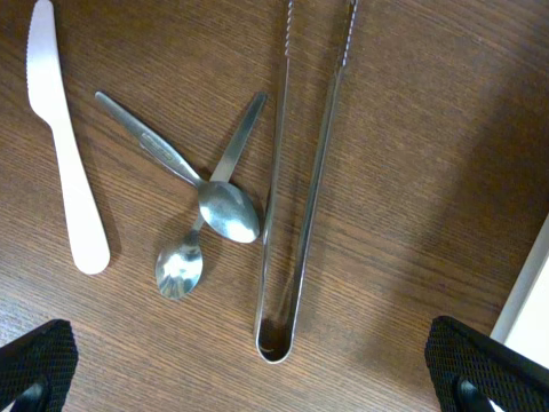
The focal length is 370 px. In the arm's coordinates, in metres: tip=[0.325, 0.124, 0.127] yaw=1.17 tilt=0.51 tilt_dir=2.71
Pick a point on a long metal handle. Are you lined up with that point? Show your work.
Long metal handle: at (152, 142)
Going straight down, the gripper lands at: (248, 273)
Offset right in the picture ≈ -0.060 m
Offset up in the picture ≈ 0.080 m
Picture right, in the arm's axes = (cos(yaw), sin(yaw)) = (cos(1.17), sin(1.17)) = (0.390, 0.921)
Picture up, in the arm's axes = (-sin(yaw), cos(yaw)) = (-0.921, 0.390)
Move = offset right * picture right + offset up * picture up = -0.060 * (0.390, 0.921) + 0.080 * (-0.921, 0.390) = (-0.097, -0.024) m
New position = tip + move = (0.325, 0.124) + (-0.097, -0.024) = (0.228, 0.100) m
Length of the move = sqrt((-0.097)^2 + (-0.024)^2) = 0.100 m
Lined up (within 0.02 m)? 0.100 >= 0.02, so no
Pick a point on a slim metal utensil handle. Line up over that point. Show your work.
Slim metal utensil handle: at (277, 353)
Going straight down, the gripper lands at: (248, 273)
Offset right in the picture ≈ 0.018 m
Offset up in the picture ≈ -0.050 m
Picture right, in the arm's axes = (cos(yaw), sin(yaw)) = (cos(1.17), sin(1.17)) = (0.390, 0.921)
Picture up, in the arm's axes = (-sin(yaw), cos(yaw)) = (-0.921, 0.390)
Move = offset right * picture right + offset up * picture up = 0.018 * (0.390, 0.921) + (-0.050) * (-0.921, 0.390) = (0.053, -0.003) m
New position = tip + move = (0.325, 0.124) + (0.053, -0.003) = (0.378, 0.121) m
Length of the move = sqrt(0.053^2 + (-0.003)^2) = 0.053 m
Lined up to begin with (within 0.02 m)? 0.053 >= 0.02, so no
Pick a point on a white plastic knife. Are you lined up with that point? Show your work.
White plastic knife: at (48, 102)
Going straight down, the gripper lands at: (248, 273)
Offset right in the picture ≈ -0.124 m
Offset up in the picture ≈ 0.104 m
Picture right, in the arm's axes = (cos(yaw), sin(yaw)) = (cos(1.17), sin(1.17)) = (0.390, 0.921)
Picture up, in the arm's axes = (-sin(yaw), cos(yaw)) = (-0.921, 0.390)
Move = offset right * picture right + offset up * picture up = -0.124 * (0.390, 0.921) + 0.104 * (-0.921, 0.390) = (-0.144, -0.074) m
New position = tip + move = (0.325, 0.124) + (-0.144, -0.074) = (0.181, 0.050) m
Length of the move = sqrt((-0.144)^2 + (-0.074)^2) = 0.162 m
Lined up (within 0.02 m)? 0.162 >= 0.02, so no
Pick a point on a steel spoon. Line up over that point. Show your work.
Steel spoon: at (225, 205)
Going straight down, the gripper lands at: (248, 273)
Offset right in the picture ≈ -0.014 m
Offset up in the picture ≈ 0.041 m
Picture right, in the arm's axes = (cos(yaw), sin(yaw)) = (cos(1.17), sin(1.17)) = (0.390, 0.921)
Picture up, in the arm's axes = (-sin(yaw), cos(yaw)) = (-0.921, 0.390)
Move = offset right * picture right + offset up * picture up = -0.014 * (0.390, 0.921) + 0.041 * (-0.921, 0.390) = (-0.043, 0.003) m
New position = tip + move = (0.325, 0.124) + (-0.043, 0.003) = (0.282, 0.127) m
Length of the move = sqrt((-0.043)^2 + 0.003^2) = 0.043 m
Lined up to begin with (within 0.02 m)? 0.043 >= 0.02, so no
